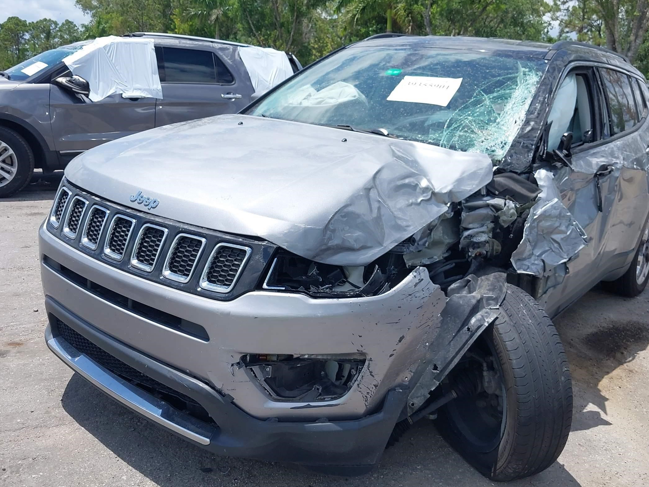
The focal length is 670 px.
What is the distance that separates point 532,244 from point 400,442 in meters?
1.11

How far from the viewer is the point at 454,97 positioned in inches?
141

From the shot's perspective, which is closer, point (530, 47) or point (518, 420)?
point (518, 420)

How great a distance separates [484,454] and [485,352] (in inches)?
17.6

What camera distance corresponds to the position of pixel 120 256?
103 inches

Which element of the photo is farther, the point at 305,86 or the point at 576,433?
the point at 305,86

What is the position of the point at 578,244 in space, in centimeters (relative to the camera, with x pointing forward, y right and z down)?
(327, 124, 1)

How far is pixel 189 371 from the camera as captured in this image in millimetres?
2418

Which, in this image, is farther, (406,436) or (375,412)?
(406,436)

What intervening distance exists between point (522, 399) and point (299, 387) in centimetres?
89

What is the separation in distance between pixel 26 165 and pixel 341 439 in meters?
6.47

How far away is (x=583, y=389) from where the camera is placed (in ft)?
12.9

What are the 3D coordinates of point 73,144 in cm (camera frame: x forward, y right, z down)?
(782, -292, -115)

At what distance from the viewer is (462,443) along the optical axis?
300cm

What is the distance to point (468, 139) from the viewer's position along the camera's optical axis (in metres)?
3.31

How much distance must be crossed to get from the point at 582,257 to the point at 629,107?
1.66 meters

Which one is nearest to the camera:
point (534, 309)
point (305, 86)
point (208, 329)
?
point (208, 329)

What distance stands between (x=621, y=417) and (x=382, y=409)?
1.86 metres

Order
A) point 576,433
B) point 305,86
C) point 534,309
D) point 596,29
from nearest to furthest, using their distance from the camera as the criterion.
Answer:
point 534,309
point 576,433
point 305,86
point 596,29

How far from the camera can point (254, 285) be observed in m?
2.31

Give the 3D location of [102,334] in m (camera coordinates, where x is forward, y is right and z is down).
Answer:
(2.68, -0.88, 0.36)

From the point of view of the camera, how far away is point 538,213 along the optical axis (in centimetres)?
311

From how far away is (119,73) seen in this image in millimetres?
8132
